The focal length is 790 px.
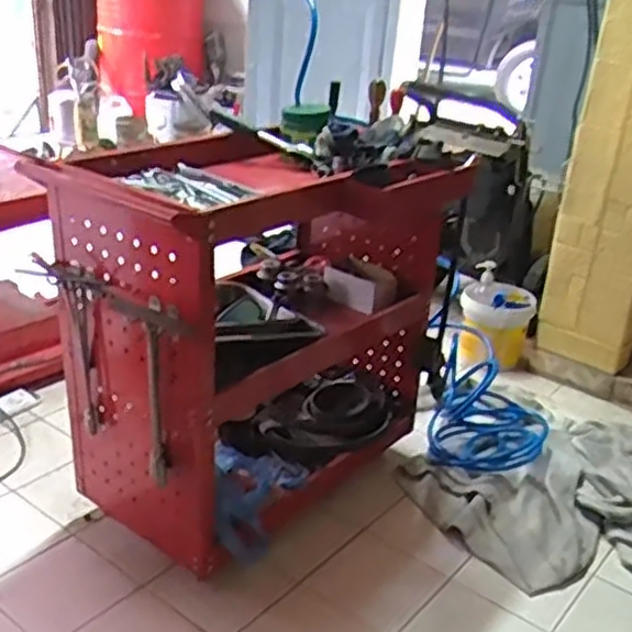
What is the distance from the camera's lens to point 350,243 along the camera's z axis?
1.820 m

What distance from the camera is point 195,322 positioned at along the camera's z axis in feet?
3.854

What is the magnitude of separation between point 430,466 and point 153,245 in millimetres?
945

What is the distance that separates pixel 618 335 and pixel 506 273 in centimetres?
47.9

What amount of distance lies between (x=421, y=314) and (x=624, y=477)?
63.4 centimetres

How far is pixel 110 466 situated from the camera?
4.750 ft

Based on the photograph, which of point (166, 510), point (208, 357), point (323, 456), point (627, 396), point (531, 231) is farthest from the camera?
point (531, 231)

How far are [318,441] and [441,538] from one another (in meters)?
0.331

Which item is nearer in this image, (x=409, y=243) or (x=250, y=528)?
(x=250, y=528)

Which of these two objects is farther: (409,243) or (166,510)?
(409,243)

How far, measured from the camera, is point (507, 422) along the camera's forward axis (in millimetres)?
1971

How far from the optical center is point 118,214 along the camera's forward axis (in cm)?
119.4

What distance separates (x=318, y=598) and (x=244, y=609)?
0.440ft

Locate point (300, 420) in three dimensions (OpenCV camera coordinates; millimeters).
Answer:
(-34, 230, 1719)

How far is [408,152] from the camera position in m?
1.515

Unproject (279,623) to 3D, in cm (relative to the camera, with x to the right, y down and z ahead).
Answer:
(-6.5, 55.1, 138.3)

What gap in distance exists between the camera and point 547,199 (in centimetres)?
230.7

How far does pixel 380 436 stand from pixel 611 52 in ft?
3.994

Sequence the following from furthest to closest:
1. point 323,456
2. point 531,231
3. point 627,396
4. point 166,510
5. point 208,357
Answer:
point 531,231 > point 627,396 > point 323,456 > point 166,510 > point 208,357

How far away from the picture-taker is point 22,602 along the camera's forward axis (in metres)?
1.373

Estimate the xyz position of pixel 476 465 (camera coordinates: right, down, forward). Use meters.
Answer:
(0.382, 0.356, 1.864)

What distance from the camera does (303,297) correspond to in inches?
68.68

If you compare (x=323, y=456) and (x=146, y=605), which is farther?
(x=323, y=456)
